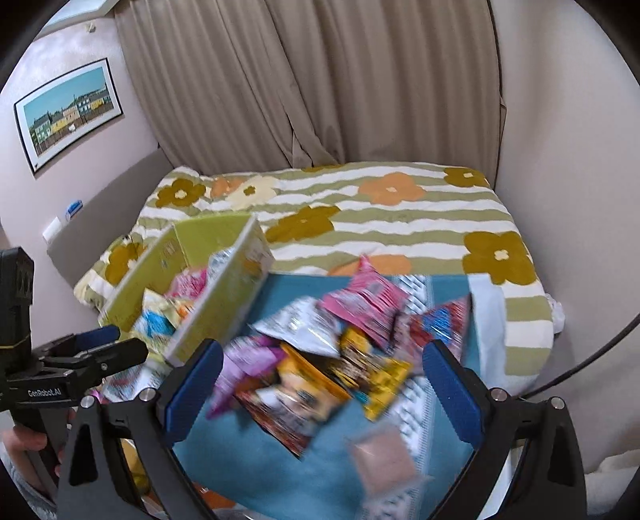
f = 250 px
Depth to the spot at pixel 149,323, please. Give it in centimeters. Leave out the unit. 35.2
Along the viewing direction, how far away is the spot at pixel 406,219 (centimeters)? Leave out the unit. 81.8
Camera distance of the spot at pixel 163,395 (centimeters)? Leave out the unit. 6.5
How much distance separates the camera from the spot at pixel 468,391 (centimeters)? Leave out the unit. 7.0
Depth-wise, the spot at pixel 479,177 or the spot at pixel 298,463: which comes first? spot at pixel 298,463
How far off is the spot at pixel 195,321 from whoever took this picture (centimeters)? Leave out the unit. 28.2
